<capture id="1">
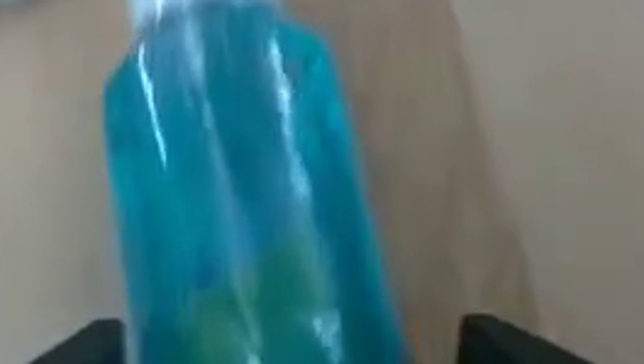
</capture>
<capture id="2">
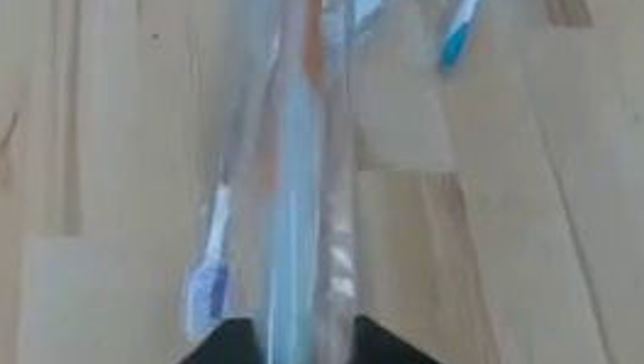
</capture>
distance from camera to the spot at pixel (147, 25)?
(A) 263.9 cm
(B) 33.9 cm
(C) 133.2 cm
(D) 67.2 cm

(B) 33.9 cm

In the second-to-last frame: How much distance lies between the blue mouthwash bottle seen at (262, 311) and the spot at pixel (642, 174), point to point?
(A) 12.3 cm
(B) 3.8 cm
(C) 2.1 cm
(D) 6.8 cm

(D) 6.8 cm

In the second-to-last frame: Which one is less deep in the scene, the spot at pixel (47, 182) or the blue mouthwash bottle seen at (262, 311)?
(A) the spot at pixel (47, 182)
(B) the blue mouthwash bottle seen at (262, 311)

(B) the blue mouthwash bottle seen at (262, 311)

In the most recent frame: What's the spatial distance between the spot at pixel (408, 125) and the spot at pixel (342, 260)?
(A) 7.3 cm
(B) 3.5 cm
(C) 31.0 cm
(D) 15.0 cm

(A) 7.3 cm

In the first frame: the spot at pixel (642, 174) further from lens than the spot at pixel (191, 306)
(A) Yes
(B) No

(A) Yes

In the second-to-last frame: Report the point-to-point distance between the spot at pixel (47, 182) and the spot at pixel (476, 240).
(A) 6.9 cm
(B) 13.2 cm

(A) 6.9 cm

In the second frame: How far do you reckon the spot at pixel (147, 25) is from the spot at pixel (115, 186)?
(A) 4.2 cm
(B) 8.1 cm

(B) 8.1 cm

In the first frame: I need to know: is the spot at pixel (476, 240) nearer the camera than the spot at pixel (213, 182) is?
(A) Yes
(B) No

(B) No

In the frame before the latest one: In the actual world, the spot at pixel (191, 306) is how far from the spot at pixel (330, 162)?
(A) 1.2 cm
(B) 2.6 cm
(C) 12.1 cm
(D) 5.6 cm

(B) 2.6 cm

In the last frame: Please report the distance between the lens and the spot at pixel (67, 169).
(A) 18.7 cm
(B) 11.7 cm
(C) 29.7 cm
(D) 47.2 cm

(C) 29.7 cm

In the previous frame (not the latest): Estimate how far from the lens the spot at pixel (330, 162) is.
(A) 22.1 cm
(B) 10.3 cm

(B) 10.3 cm

